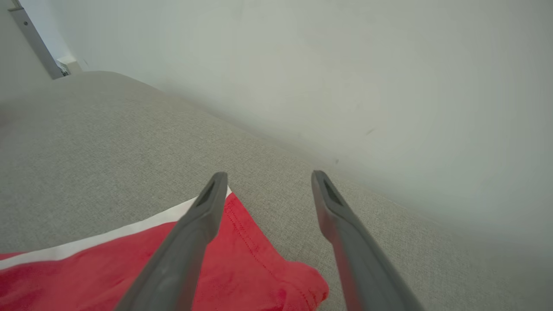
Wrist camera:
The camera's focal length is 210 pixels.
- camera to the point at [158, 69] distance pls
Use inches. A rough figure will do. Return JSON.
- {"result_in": 22}
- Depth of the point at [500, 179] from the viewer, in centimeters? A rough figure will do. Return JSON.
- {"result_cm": 29}
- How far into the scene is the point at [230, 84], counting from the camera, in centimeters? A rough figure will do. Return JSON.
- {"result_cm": 46}
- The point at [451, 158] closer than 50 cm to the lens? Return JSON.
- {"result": true}
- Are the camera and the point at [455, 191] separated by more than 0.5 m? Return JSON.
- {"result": false}
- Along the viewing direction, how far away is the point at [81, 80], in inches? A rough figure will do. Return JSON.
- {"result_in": 16}
